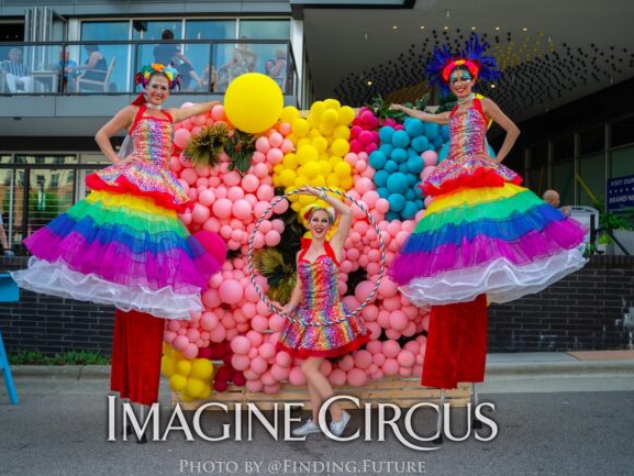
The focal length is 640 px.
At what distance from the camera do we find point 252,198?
5048 millimetres

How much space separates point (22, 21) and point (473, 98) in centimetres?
1469

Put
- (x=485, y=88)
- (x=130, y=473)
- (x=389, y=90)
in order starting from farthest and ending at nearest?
1. (x=389, y=90)
2. (x=485, y=88)
3. (x=130, y=473)

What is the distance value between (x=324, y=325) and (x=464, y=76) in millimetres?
2149

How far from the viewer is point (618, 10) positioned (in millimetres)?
13532

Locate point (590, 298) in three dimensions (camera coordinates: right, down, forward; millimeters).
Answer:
(3381, 747, 8026)

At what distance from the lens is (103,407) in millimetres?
5769

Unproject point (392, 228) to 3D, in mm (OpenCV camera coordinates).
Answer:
(583, -76, 4964)

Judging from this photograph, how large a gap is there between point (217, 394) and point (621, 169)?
16531mm

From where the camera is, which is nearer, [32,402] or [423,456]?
[423,456]

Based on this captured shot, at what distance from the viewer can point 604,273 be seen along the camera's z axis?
8.05 meters

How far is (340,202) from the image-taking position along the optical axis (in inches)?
186

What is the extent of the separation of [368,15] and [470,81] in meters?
9.97

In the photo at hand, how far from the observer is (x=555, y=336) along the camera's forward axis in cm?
802

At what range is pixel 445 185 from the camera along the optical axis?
4.62m

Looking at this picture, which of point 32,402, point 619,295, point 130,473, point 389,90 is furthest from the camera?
point 389,90

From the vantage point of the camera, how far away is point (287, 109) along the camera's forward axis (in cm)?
524

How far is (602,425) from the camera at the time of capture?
198 inches

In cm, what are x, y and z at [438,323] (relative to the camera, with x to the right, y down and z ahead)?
(89, 62, 470)

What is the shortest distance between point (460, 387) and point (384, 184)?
1.80 metres

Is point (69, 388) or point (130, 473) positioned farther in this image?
point (69, 388)

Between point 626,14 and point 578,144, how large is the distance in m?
7.39
